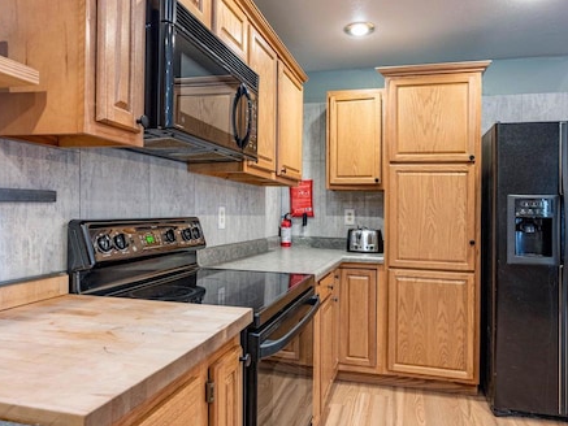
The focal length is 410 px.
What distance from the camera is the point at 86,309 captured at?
3.47ft

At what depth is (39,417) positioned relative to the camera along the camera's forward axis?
0.52 metres

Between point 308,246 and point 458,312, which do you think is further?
point 308,246

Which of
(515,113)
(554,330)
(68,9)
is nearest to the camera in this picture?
(68,9)

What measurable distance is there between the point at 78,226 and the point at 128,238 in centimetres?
20

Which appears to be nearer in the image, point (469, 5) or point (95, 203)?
point (95, 203)

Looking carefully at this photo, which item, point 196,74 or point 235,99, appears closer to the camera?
point 196,74

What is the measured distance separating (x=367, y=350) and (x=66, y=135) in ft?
7.38

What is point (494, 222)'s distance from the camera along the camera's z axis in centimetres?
235

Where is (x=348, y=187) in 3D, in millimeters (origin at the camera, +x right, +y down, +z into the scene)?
(481, -184, 3007)

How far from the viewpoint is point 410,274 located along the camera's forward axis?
262 cm

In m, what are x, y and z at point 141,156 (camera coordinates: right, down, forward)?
(-0.56, -0.22, 1.65)

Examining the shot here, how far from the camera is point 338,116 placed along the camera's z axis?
299cm

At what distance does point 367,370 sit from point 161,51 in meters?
2.33

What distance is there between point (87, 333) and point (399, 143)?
2259 millimetres

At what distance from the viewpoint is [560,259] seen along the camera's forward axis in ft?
7.13

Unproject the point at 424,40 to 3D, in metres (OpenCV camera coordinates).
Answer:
(0.97, -1.18, 2.83)

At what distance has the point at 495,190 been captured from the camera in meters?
2.33

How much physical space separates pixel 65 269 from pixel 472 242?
2225 mm

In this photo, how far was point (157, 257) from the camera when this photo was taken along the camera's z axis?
5.27ft

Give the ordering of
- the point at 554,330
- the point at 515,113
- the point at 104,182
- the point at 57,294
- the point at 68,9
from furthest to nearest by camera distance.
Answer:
the point at 515,113 > the point at 554,330 > the point at 104,182 > the point at 57,294 > the point at 68,9

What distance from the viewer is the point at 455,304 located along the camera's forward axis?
8.33 ft

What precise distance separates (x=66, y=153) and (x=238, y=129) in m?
0.60
